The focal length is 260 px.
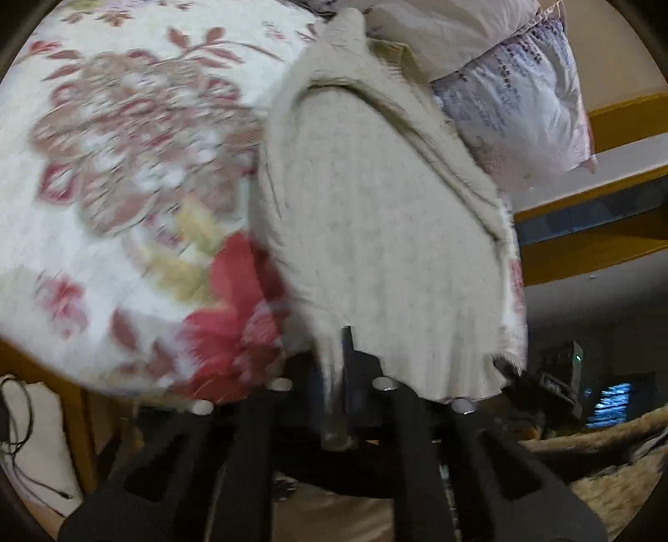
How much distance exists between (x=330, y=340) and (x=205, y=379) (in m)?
0.06

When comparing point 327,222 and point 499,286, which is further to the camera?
point 499,286

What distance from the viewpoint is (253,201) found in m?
0.12

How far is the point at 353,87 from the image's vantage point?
0.20 m

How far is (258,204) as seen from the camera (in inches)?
4.99

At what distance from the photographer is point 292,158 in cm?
14.4

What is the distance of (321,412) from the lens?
0.07 m

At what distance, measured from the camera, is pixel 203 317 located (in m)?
0.10

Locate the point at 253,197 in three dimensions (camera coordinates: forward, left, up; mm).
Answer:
(126, 41, 40)

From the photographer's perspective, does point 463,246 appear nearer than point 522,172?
Yes

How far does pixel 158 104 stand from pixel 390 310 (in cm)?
19.8

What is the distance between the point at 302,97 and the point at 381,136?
0.09 meters

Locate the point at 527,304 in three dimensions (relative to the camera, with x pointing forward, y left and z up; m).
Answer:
(1.778, -1.735, -0.271)

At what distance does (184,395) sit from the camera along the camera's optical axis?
0.09 metres

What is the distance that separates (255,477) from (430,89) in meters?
0.53

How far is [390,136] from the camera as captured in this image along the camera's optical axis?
0.23 m

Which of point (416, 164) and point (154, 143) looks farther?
point (416, 164)
